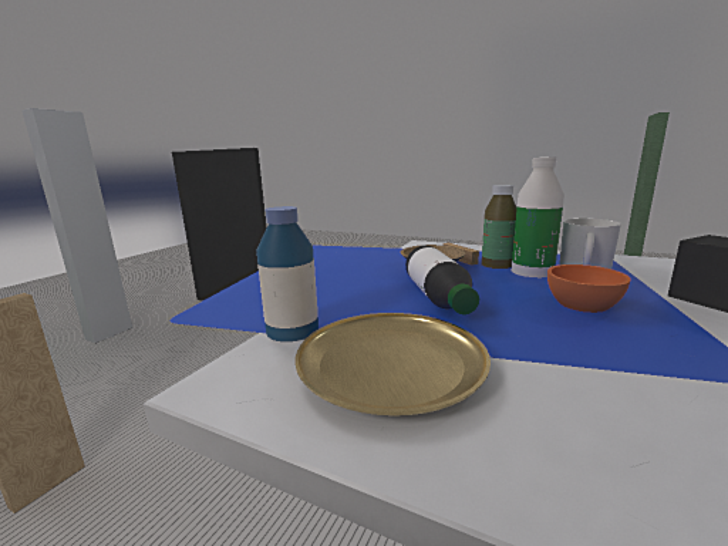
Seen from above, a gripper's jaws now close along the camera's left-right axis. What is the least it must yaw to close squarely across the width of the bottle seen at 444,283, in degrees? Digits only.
8
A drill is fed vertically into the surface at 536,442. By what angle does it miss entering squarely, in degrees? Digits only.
0
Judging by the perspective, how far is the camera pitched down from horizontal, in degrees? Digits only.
17
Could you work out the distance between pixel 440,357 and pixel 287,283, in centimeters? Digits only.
15.5
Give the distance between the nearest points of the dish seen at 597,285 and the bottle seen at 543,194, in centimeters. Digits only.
6.0
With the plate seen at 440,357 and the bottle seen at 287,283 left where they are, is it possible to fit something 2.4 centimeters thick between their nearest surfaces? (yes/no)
No.
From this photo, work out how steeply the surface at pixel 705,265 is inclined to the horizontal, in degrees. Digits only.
90
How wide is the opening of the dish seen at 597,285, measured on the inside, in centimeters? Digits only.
7.4
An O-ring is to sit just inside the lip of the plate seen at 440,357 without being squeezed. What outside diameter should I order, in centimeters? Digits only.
15.6
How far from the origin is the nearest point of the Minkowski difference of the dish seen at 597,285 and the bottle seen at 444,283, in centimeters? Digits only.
9.1
